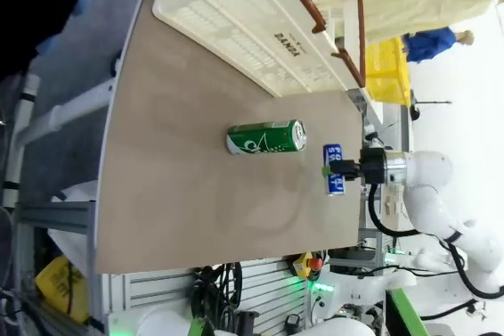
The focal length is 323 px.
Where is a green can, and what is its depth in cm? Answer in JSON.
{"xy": [266, 137], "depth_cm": 51.4}
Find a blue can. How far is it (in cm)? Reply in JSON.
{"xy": [335, 185], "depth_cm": 83.1}
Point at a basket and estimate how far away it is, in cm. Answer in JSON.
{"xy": [257, 38], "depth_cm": 45.3}
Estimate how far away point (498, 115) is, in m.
3.913
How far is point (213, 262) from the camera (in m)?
0.542
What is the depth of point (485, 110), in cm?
400.9
